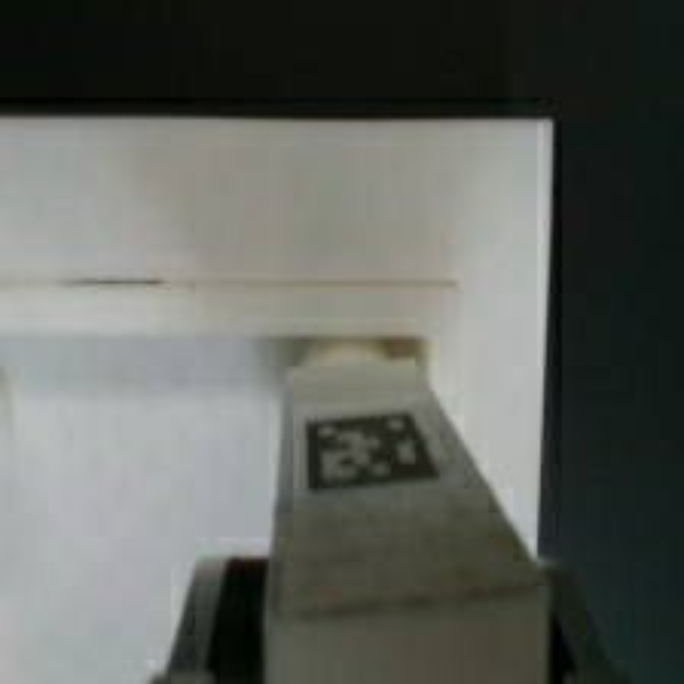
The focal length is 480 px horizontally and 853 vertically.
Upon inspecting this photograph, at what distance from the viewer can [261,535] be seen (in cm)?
14.3

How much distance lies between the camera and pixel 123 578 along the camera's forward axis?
145mm

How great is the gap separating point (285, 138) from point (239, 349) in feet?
0.145

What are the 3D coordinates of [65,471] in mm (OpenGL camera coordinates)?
(-82, -22, -141)

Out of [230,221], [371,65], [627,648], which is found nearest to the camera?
[230,221]

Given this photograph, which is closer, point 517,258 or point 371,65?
point 517,258

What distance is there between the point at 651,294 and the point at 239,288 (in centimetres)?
11.5

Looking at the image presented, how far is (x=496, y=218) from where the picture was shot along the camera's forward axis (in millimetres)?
108

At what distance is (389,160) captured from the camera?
106 mm

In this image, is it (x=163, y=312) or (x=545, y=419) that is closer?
(x=163, y=312)

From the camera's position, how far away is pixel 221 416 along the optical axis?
139mm

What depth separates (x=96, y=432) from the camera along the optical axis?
0.458 ft

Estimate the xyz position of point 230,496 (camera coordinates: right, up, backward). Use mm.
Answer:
(-34, -26, -142)

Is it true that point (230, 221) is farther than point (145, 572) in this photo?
No

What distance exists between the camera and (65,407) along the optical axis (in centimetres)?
13.9

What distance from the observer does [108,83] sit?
0.430 feet

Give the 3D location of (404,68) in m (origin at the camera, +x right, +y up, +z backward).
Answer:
(0.016, 0.041, -0.131)

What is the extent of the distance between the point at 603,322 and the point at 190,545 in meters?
0.125

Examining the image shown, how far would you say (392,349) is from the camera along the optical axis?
11.5cm

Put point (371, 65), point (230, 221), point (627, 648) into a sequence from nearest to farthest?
point (230, 221) < point (371, 65) < point (627, 648)

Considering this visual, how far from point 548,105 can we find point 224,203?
0.088m

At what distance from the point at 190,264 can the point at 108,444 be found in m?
0.053

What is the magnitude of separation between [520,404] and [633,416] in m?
0.053
